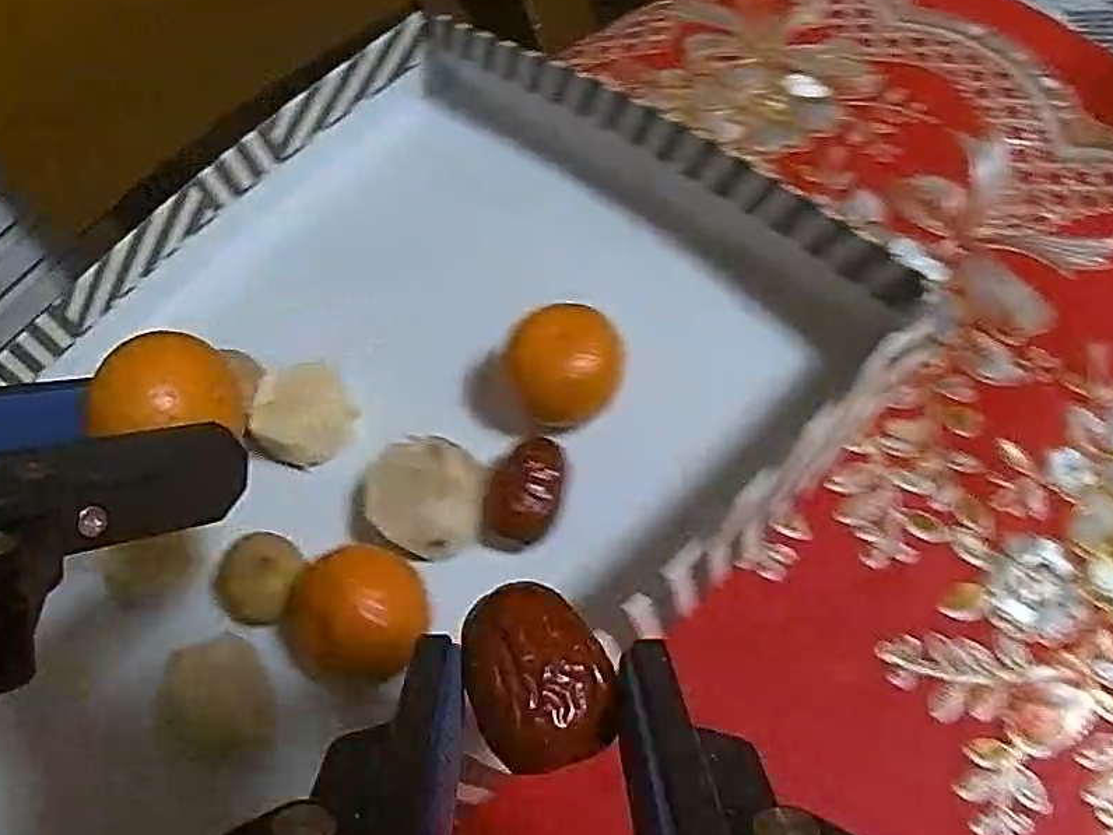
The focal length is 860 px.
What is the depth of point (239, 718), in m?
0.202
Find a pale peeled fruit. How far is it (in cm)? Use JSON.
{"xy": [422, 488], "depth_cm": 21.7}
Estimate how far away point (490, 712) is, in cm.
11.4
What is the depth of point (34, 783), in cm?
22.5
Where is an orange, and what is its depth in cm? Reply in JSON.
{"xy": [562, 355], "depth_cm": 21.8}
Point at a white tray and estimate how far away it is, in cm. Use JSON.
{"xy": [492, 185], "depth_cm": 29.2}
